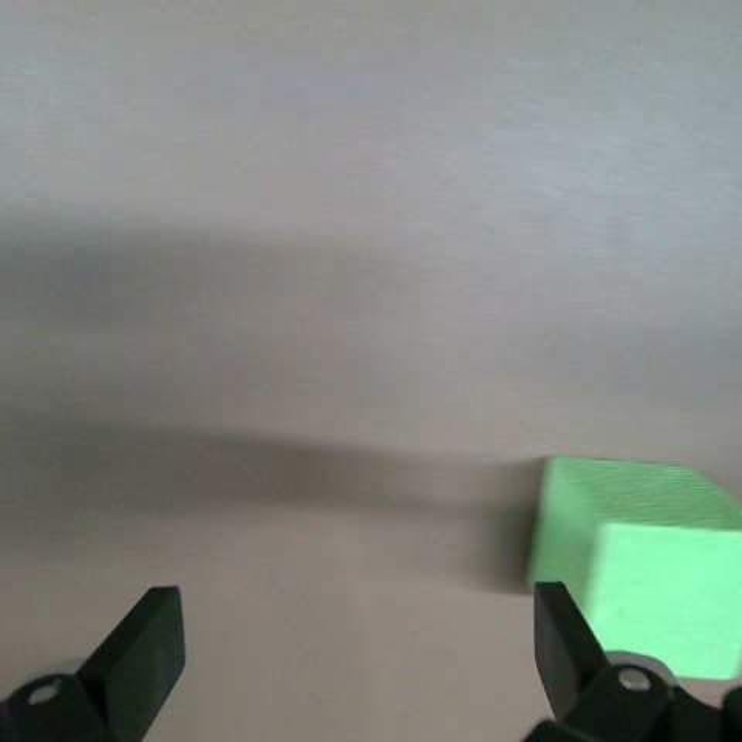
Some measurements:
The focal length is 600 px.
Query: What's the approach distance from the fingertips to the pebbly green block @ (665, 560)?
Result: Around 33 millimetres.
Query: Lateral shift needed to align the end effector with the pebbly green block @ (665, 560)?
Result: Right by 100 millimetres.
